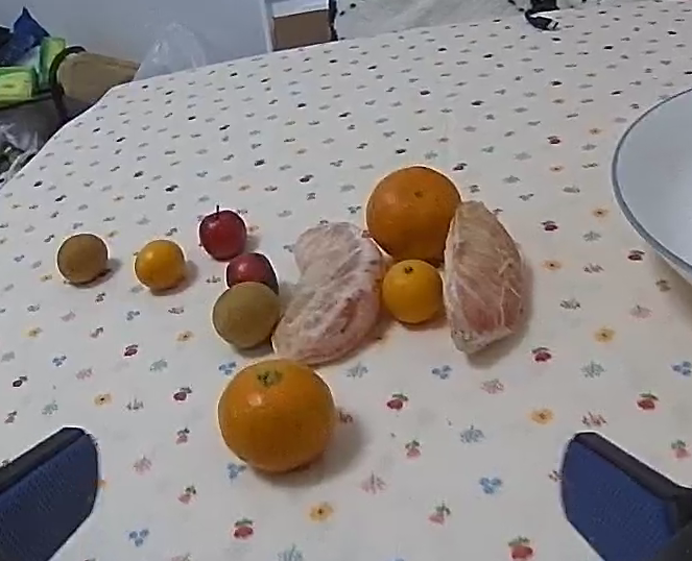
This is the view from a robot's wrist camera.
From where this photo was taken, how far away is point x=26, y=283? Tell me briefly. I'd say 41.8 centimeters.
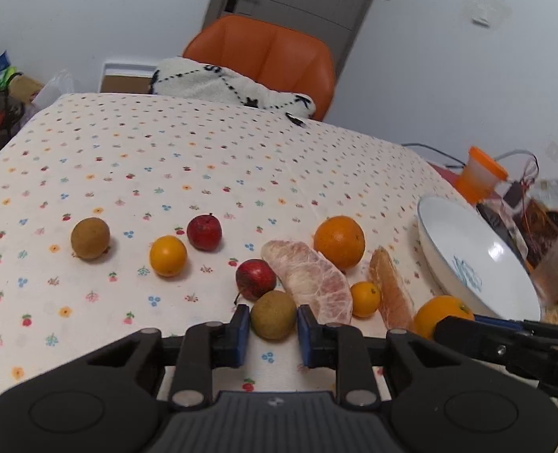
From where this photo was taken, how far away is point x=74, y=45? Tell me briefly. I'd say 106.4 centimeters.
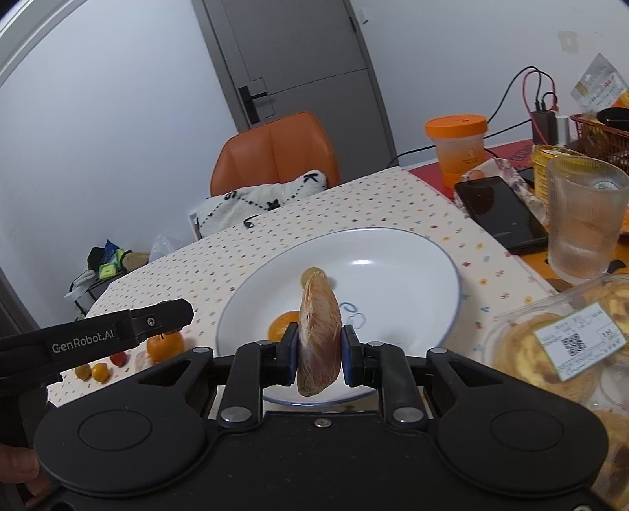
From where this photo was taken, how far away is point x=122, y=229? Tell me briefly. I'd say 167.4 centimeters.
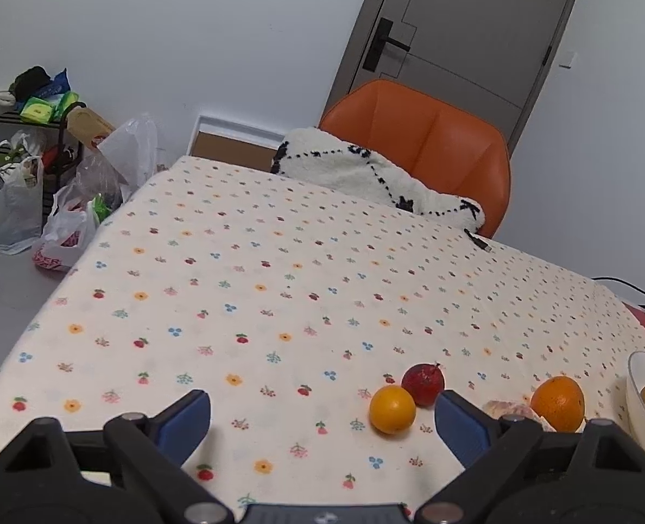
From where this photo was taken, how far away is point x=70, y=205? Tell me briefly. I'd say 140.6 centimeters.
